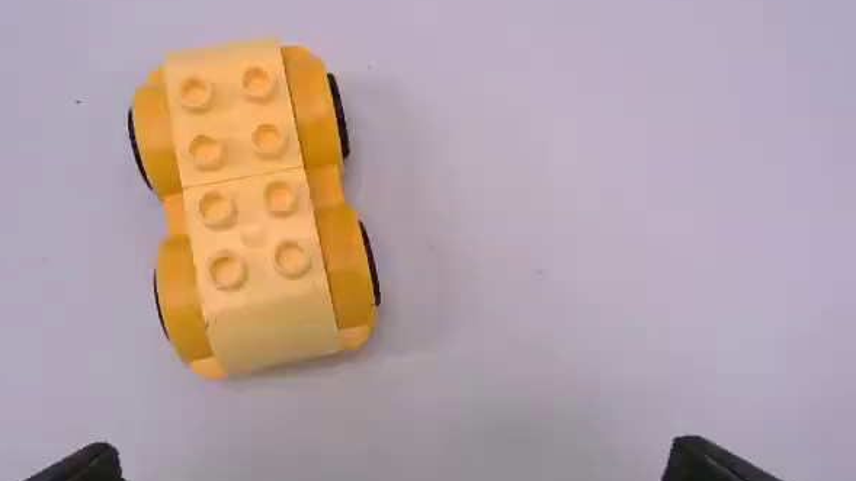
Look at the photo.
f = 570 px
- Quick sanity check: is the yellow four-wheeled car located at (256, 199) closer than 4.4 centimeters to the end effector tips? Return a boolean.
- false
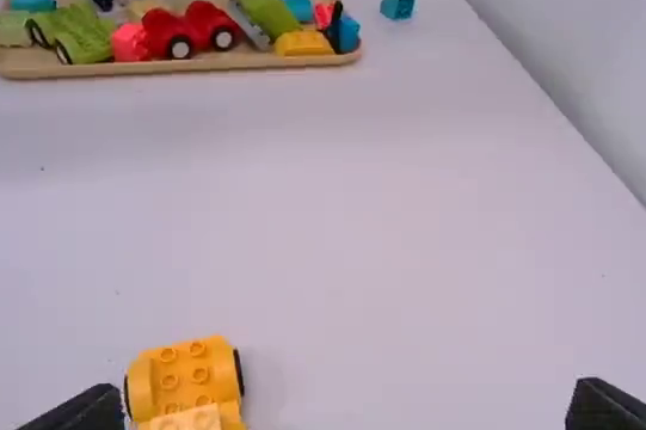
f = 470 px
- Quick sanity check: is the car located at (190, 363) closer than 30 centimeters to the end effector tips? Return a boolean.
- true
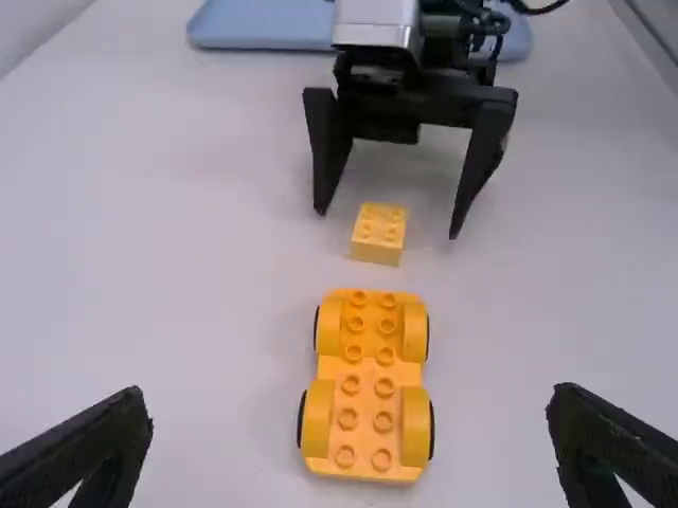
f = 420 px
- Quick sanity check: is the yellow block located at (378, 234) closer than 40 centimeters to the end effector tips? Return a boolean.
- true
